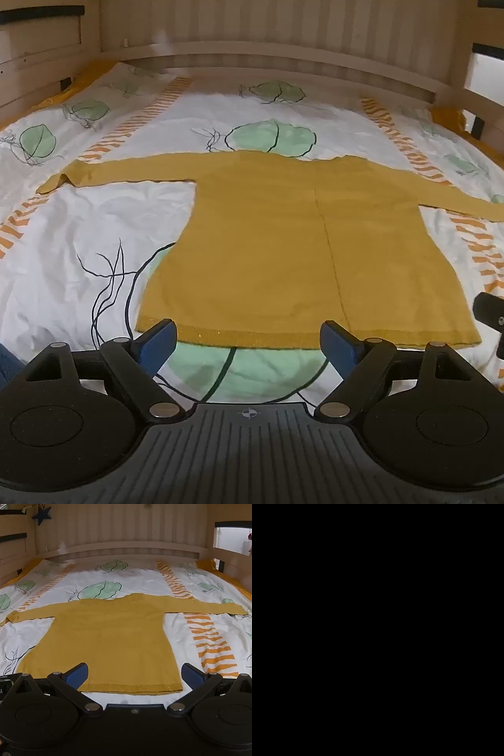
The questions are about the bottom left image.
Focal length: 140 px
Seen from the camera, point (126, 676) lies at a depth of 28 centimeters.
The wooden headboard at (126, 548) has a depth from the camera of 125 centimeters.
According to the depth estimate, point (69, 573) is 105 centimeters from the camera.
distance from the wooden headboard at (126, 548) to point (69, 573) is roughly 60 centimeters
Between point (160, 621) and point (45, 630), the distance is 39 centimeters.
